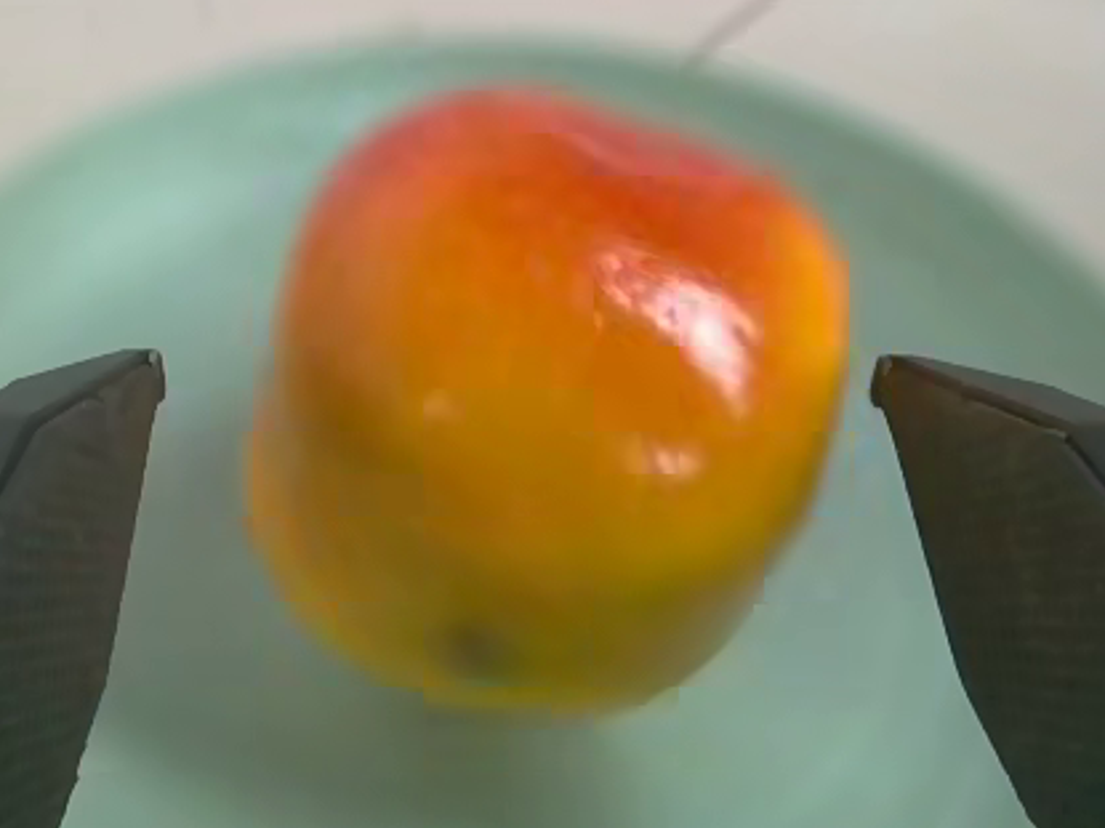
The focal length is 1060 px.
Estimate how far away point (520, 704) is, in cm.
10.0
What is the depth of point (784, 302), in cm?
9.8
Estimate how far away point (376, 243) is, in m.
0.099
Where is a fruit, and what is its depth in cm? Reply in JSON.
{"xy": [541, 398], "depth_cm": 9.0}
